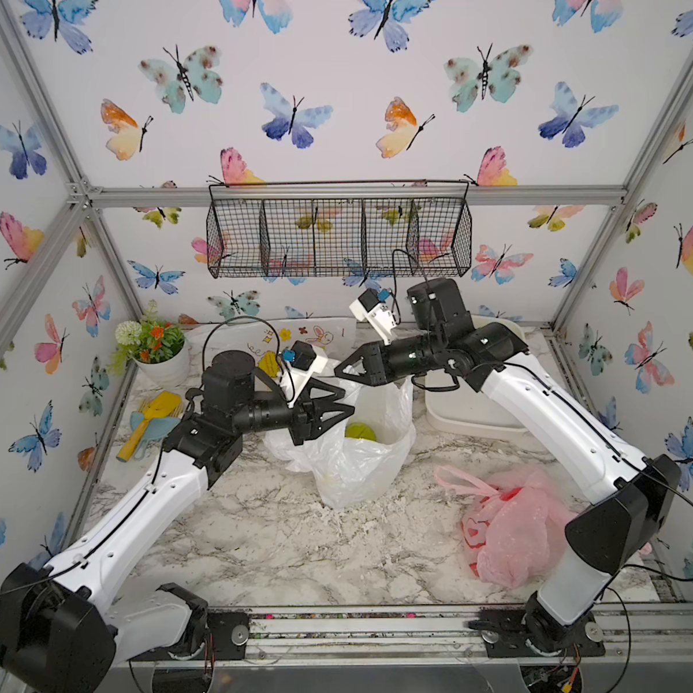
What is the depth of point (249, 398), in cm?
60.0
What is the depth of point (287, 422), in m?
0.636
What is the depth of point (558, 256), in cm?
109.8
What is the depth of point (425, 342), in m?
0.626
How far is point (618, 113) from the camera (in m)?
0.844
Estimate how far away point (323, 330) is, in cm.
116.5
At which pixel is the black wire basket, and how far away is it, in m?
(265, 230), 0.997 m
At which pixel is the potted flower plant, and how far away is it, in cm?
(154, 345), 97.6 cm
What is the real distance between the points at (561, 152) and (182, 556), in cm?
111.6
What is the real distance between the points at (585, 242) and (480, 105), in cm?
44.3
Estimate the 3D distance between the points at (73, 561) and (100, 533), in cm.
3.3
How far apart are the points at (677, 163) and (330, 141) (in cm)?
68.2
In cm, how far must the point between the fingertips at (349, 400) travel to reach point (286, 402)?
11.0
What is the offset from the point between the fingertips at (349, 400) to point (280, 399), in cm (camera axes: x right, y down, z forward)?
-10.2, -0.5, -5.7
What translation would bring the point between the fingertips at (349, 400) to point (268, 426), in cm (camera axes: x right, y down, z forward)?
-12.0, 3.3, -6.0
